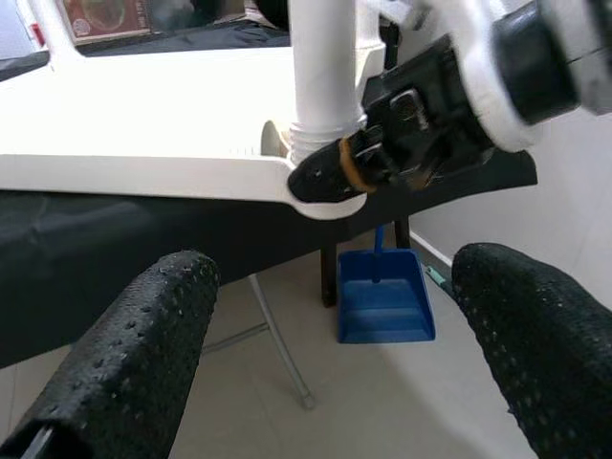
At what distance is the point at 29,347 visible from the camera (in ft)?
1.140

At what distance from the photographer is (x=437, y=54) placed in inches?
6.85

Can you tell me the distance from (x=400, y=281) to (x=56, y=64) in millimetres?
946

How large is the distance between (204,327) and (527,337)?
0.220 ft

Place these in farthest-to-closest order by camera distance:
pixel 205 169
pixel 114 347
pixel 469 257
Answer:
pixel 205 169 > pixel 469 257 > pixel 114 347

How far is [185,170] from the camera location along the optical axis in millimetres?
289

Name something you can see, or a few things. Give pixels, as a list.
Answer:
- blue dustpan (382, 305)

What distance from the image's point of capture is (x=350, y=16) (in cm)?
20.3

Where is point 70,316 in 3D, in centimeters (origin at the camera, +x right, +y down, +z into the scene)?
(-21.4, 8.0, 34.8)

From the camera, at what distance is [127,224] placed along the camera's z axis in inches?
12.99

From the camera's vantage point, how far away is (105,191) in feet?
1.066

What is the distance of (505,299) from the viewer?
0.081m

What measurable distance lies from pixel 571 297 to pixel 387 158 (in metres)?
0.146

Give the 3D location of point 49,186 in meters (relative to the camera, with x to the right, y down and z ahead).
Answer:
(-0.224, -0.035, 0.335)

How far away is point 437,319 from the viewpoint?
1074mm

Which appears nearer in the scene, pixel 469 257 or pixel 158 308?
pixel 158 308

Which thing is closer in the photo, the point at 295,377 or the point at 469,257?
the point at 469,257

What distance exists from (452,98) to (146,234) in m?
0.270
